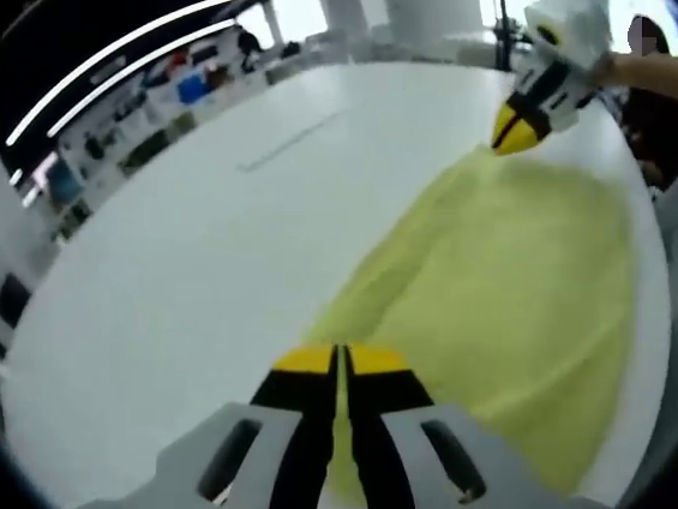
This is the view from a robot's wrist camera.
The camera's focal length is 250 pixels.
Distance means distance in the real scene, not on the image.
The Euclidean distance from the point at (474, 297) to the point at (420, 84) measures 54.5 centimetres.
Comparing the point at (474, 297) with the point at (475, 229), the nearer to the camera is the point at (474, 297).
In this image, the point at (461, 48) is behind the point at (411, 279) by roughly 123.9 centimetres.
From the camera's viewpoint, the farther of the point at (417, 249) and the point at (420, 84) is the point at (420, 84).
